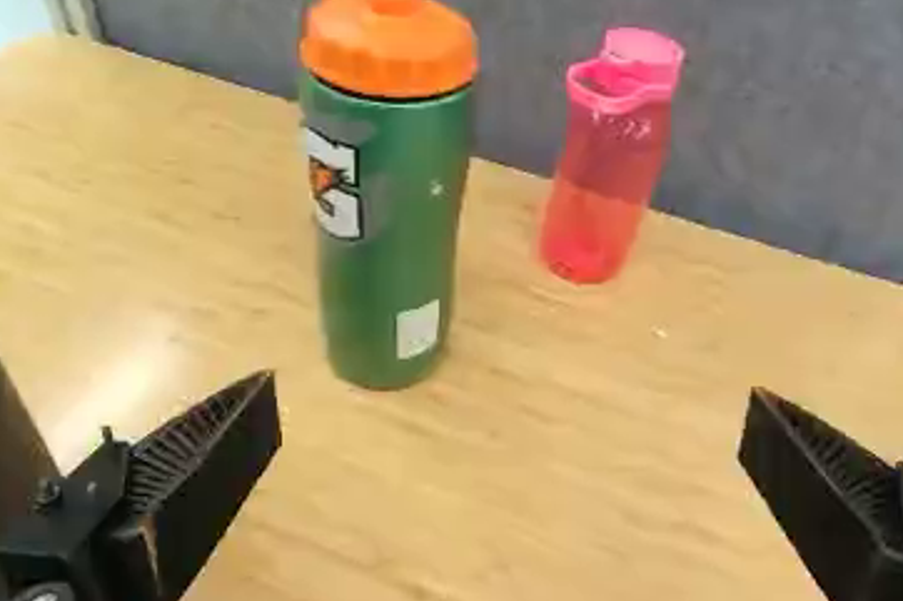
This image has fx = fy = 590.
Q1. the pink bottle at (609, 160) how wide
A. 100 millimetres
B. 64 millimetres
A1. B

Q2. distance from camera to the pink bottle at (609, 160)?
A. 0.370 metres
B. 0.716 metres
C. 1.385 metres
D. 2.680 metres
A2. A

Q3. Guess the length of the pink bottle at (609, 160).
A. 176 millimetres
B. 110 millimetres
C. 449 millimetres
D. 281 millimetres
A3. A

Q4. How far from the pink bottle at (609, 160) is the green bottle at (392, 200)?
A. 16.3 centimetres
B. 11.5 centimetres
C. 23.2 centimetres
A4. A

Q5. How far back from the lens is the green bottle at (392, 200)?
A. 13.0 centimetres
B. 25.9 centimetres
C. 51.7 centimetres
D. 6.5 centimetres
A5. B

